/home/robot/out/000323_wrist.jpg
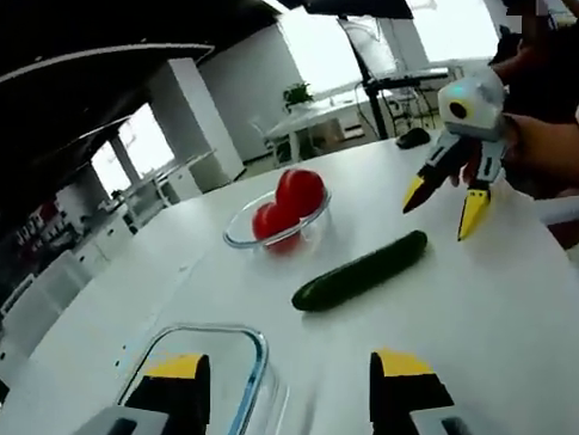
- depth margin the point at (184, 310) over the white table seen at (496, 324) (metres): 0.197
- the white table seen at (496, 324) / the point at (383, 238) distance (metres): 0.184
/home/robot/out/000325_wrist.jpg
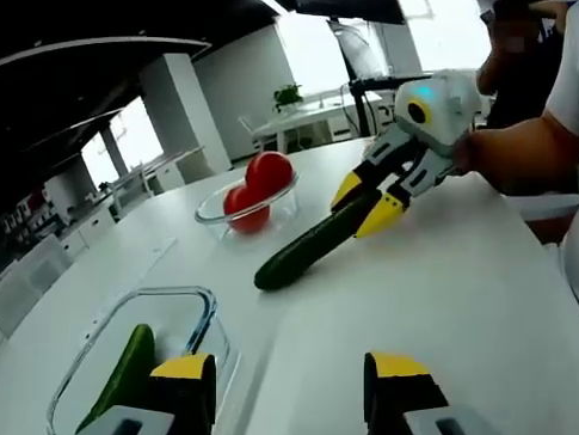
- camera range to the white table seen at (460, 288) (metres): 0.173
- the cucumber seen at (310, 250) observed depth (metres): 0.254
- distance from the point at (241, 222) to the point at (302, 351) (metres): 0.224
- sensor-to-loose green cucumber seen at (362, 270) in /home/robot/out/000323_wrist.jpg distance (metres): 0.244
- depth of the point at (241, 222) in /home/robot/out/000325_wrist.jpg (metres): 0.364
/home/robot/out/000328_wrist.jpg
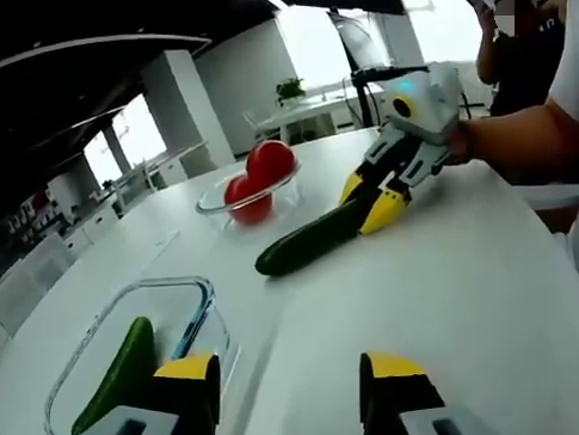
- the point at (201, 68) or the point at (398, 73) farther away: point at (201, 68)
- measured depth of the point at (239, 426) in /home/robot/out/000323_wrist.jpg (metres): 0.112
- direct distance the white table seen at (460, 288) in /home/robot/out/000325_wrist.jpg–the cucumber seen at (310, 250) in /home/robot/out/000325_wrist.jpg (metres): 0.150
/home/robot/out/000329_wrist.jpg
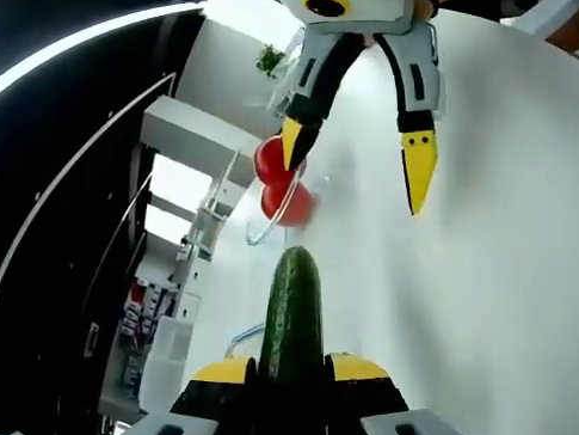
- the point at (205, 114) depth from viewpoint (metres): 3.925
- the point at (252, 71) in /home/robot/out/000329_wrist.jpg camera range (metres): 3.904
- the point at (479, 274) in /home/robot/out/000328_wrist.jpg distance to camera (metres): 0.159
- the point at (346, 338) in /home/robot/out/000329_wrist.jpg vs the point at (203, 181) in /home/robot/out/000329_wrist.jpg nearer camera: point at (346, 338) in /home/robot/out/000329_wrist.jpg
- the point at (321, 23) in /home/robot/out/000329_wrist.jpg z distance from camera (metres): 0.138
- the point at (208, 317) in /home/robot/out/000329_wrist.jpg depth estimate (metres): 0.730
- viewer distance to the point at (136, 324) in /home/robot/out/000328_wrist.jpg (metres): 0.202
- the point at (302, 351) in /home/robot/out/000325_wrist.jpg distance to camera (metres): 0.179
